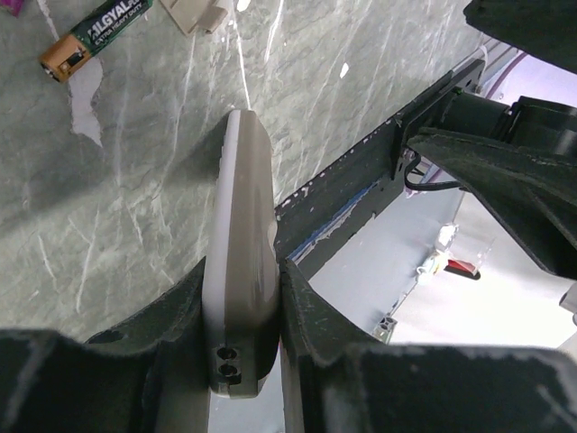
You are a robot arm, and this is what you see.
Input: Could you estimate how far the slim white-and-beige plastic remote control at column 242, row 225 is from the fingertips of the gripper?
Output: Something like 3.5 centimetres.
